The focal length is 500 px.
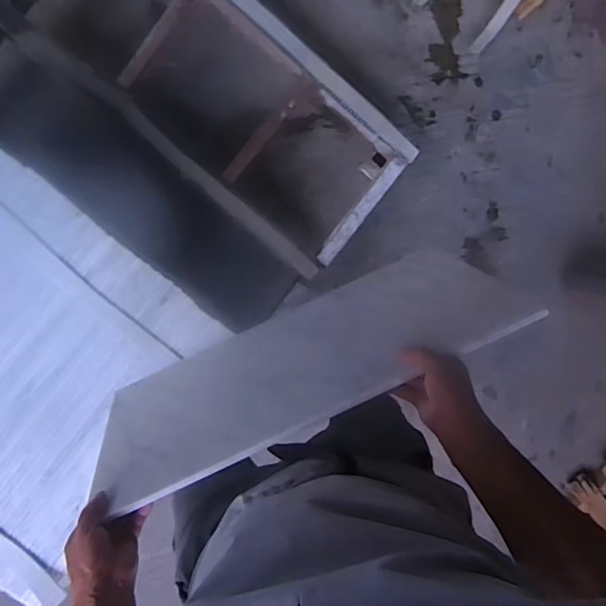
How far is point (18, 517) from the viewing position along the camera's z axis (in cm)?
92.3

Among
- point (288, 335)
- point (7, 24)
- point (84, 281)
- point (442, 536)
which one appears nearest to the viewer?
point (442, 536)

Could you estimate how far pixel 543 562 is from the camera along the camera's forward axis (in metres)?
0.451

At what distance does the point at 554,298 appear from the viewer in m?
1.628

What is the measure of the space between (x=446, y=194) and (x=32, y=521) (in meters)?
1.361

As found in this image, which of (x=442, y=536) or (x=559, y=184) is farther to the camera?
(x=559, y=184)

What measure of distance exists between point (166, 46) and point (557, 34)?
1.197 metres

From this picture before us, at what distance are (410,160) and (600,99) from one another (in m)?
0.769

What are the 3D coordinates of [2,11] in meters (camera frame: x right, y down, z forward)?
(-0.668, -0.649, 1.108)

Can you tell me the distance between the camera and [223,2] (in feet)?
4.231

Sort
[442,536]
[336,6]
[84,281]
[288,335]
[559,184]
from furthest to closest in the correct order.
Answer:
[559,184] > [336,6] > [84,281] > [288,335] > [442,536]

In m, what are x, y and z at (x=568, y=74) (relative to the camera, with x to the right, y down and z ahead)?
(0.844, -0.729, 1.584)

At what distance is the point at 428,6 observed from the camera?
1.523 m

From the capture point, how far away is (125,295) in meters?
0.917

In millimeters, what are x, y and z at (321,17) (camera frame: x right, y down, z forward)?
(55, -831, 1448)

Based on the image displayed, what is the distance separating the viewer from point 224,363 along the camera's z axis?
81.8 cm

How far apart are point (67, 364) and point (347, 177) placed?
950 millimetres

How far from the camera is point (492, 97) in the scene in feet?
5.130

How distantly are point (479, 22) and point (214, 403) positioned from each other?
57.34 inches

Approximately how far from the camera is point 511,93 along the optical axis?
156.9 cm

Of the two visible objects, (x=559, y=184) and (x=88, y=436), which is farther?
(x=559, y=184)

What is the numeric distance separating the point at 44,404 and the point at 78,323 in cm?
16.3

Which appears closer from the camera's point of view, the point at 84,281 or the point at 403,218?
the point at 84,281
